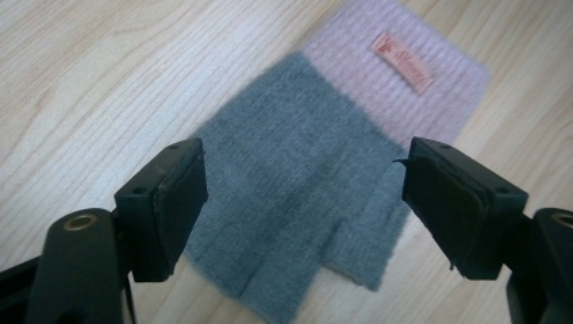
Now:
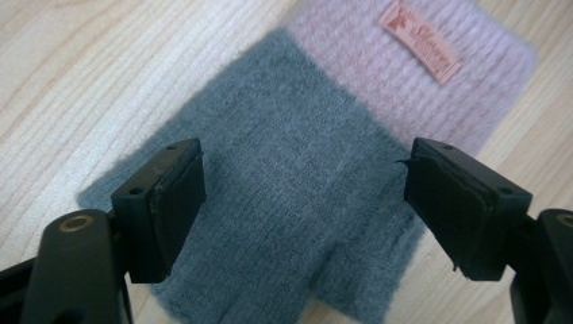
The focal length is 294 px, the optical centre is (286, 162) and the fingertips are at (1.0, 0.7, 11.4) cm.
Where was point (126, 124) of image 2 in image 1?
[167, 126]
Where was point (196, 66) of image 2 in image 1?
[225, 81]
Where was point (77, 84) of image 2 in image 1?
[129, 93]
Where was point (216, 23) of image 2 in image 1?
[242, 48]
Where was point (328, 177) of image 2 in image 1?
[335, 164]
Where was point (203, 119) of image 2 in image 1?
[236, 119]
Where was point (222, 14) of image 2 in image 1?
[246, 40]
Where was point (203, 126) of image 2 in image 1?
[236, 124]
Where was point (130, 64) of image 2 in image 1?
[172, 78]
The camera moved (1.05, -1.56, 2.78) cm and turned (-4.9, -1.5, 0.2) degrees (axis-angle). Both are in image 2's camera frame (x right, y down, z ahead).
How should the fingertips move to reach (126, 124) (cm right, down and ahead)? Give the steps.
Match in image 1: (167, 126)
Lens distortion: small
Without the rotation = (167, 126) rotated by (4.9, 1.5, -0.2) degrees = (174, 101)
Shift in x = 174 − 126 = 48 px
Pixels from centre = 174 − 286 = -112 px
Depth = (focal length × move right − pixels from centre × move ahead) / shift = (294 × 1.05 − (-112) × 2.78) / 48 = (308.7 − (-311.36)) / 48 = 620.06 / 48 = 12.9 cm
Right of the camera = (x − centre x) × depth / focal length = (126 − 286) × 12.9 / 294 = -7.0 cm
Down from the camera = (y − centre y) × depth / focal length = (124 − 162) × 12.9 / 294 = -1.7 cm
From the fingertips = (right, down, depth) − fingertips = (-7.0, -1.7, 12.9) − (1.0, 0.7, 11.4) = (-8.0, -2.4, 1.5) cm
Between the fingers? no
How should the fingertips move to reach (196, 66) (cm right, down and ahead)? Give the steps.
Match in image 1: (225, 81)
Lens distortion: small
Without the rotation = (225, 81) rotated by (4.9, 1.5, -0.2) degrees = (231, 54)
Shift in x = 231 − 196 = 35 px
Pixels from centre = 231 − 286 = -55 px
Depth = (focal length × move right − pixels from centre × move ahead) / shift = (294 × 1.05 − (-55) × 2.78) / 35 = (308.7 − (-152.9)) / 35 = 461.6 / 35 = 13.2 cm
Right of the camera = (x − centre x) × depth / focal length = (196 − 286) × 13.2 / 294 = -4.0 cm
Down from the camera = (y − centre y) × depth / focal length = (66 − 162) × 13.2 / 294 = -4.3 cm
From the fingertips = (right, down, depth) − fingertips = (-4.0, -4.3, 13.2) − (1.0, 0.7, 11.4) = (-5.0, -5.0, 1.8) cm
Between the fingers? no
